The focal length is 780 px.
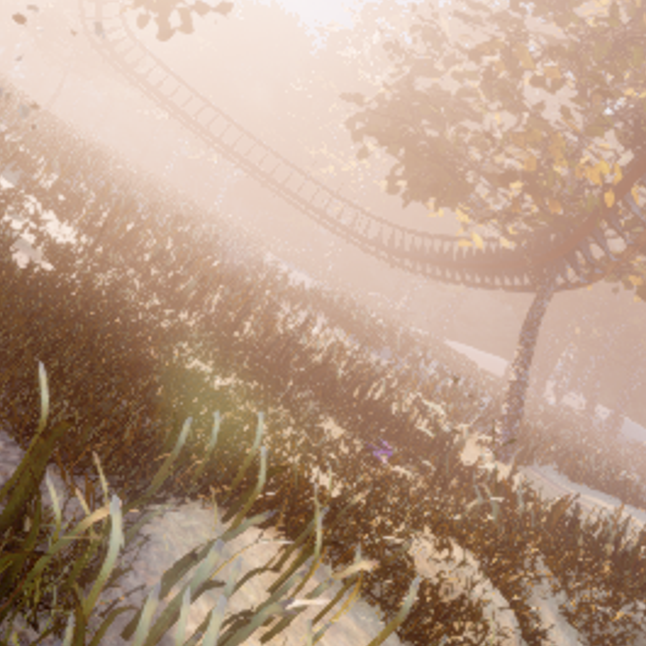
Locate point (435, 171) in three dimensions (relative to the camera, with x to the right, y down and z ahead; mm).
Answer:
(3813, -5444, 27154)

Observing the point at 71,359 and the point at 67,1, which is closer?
the point at 71,359

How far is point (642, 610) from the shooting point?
48.4 feet

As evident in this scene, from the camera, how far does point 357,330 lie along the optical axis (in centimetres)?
3835

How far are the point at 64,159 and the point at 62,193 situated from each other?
20.3 feet

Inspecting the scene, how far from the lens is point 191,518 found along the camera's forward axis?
8.26m

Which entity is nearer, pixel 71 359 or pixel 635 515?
pixel 71 359

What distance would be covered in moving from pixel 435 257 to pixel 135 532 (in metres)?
34.0

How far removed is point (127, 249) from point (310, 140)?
46875 millimetres

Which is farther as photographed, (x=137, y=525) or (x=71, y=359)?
(x=71, y=359)

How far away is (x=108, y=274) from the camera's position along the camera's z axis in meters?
17.1

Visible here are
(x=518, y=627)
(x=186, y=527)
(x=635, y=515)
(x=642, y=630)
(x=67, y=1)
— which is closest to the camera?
(x=186, y=527)

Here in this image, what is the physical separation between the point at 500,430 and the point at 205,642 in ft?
83.0

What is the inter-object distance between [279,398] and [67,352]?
8.72m

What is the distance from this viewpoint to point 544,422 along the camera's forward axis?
55.0 metres

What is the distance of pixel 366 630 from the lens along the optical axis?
9.74m

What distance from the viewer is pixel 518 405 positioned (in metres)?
28.7

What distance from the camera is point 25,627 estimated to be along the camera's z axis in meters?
4.80

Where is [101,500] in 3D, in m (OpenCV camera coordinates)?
(-1.88, 1.41, 6.78)

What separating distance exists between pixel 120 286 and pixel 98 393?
7263mm

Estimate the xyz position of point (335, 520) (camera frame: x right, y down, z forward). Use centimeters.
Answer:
(8, 228, 1035)

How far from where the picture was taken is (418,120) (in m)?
27.5

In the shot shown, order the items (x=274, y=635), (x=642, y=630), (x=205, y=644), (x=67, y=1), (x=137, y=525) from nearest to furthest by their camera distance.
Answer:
1. (x=205, y=644)
2. (x=137, y=525)
3. (x=274, y=635)
4. (x=642, y=630)
5. (x=67, y=1)
